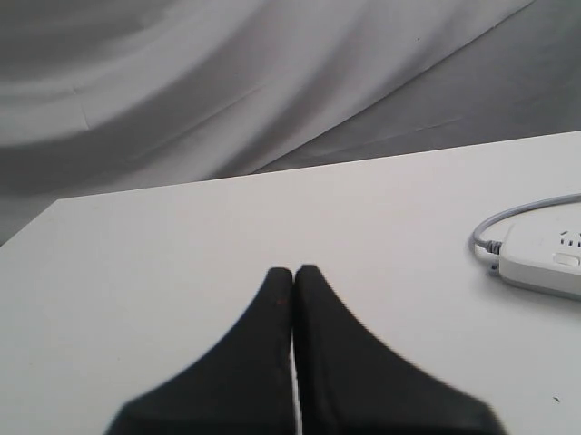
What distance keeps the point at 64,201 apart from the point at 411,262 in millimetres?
615

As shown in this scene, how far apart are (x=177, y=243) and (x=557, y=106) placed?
108.0 centimetres

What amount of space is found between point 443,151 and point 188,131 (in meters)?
0.741

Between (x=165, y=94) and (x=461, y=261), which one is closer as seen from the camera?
(x=461, y=261)

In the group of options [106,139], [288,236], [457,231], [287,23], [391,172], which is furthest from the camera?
[106,139]

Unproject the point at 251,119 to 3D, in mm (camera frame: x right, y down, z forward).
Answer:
(-100, -207, 1179)

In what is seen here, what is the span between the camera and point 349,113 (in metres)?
1.184

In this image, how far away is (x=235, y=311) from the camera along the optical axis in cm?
43.3

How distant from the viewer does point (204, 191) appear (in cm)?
70.2

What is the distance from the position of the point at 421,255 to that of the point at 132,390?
0.291 meters

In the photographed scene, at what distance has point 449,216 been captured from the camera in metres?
0.500

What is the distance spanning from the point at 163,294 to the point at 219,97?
0.760 m

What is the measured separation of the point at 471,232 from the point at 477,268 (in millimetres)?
59

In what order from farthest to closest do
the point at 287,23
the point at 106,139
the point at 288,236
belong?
the point at 106,139 → the point at 287,23 → the point at 288,236

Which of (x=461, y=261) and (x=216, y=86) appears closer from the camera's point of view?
(x=461, y=261)

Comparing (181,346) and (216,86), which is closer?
(181,346)

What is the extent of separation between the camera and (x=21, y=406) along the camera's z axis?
38.3cm

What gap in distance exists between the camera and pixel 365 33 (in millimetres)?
1085

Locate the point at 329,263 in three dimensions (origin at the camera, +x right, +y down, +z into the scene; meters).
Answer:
(0.042, 0.069, 0.468)

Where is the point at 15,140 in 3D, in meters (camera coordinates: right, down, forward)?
(-0.719, -0.151, 1.190)

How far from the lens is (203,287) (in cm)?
47.8

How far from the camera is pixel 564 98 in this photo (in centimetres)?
116.9

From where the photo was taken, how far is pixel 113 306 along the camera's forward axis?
481mm
